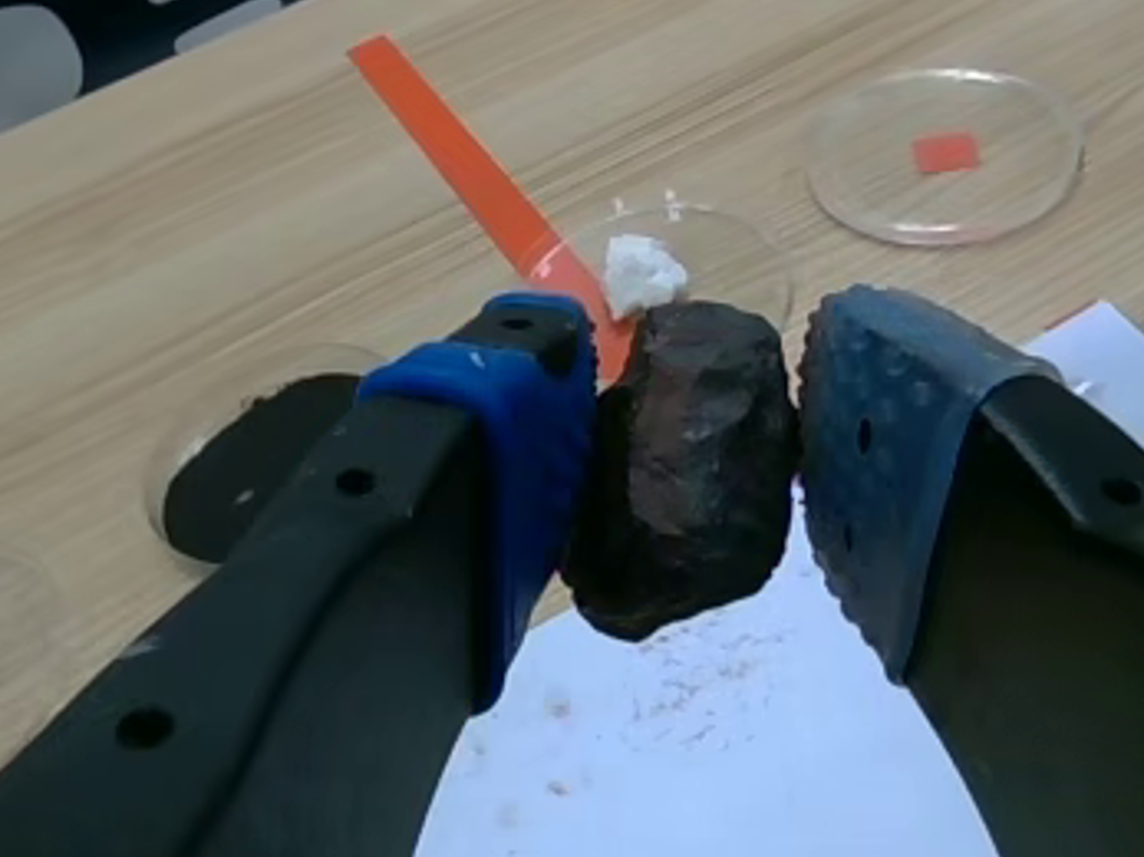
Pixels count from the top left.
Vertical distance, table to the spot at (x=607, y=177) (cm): 0
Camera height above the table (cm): 29
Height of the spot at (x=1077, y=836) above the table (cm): 18
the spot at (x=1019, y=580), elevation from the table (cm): 19
